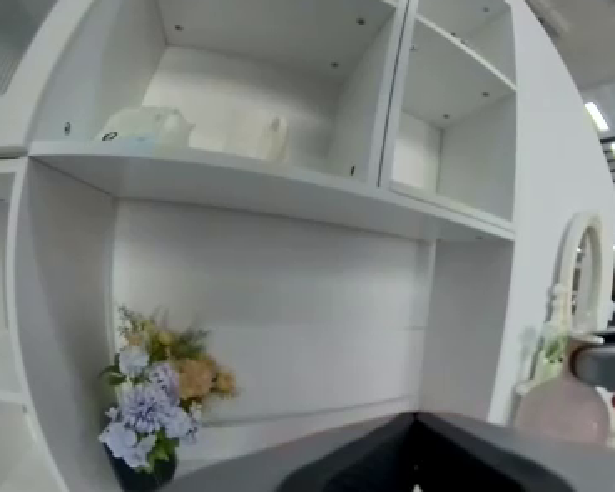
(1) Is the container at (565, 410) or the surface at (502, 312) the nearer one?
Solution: the container at (565, 410)
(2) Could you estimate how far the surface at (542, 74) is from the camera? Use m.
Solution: about 0.816 meters
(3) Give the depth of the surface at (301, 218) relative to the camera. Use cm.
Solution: about 52.0 centimeters
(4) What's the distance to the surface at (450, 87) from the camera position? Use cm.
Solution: about 43.9 centimeters
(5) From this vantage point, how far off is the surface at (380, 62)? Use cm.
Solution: about 32.8 centimeters
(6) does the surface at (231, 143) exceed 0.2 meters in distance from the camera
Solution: yes
